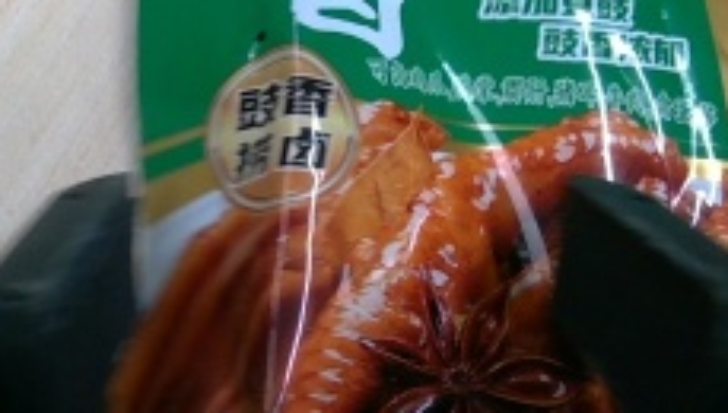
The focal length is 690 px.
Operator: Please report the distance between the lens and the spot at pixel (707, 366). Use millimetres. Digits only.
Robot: 69
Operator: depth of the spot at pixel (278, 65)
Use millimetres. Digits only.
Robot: 107
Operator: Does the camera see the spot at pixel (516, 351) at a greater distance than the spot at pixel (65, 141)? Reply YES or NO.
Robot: NO
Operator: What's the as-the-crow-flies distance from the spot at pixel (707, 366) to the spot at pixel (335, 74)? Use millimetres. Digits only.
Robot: 63
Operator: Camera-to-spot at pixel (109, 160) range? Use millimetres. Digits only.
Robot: 110
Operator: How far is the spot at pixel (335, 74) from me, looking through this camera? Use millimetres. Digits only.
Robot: 107
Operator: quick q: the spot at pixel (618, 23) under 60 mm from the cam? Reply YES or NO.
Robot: NO
